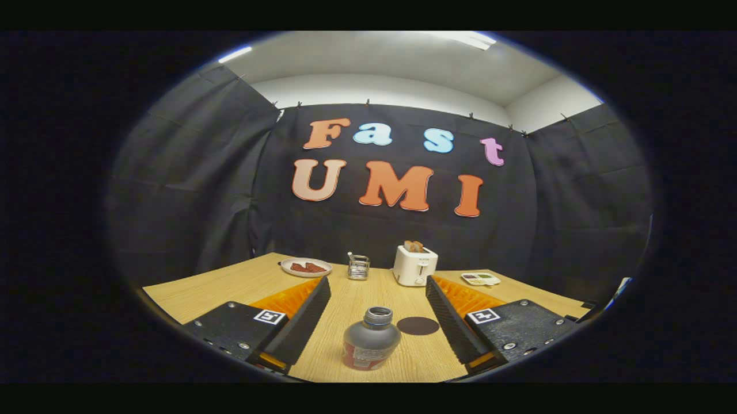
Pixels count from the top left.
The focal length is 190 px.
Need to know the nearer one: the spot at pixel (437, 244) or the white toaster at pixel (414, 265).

The white toaster at pixel (414, 265) is nearer.

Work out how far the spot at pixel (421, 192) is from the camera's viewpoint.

Around 104 centimeters.

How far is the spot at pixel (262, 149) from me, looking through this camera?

103 centimeters, roughly.

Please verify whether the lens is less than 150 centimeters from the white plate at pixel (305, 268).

Yep

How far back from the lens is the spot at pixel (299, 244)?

Close to 105 centimeters.

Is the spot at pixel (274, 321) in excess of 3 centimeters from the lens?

Yep

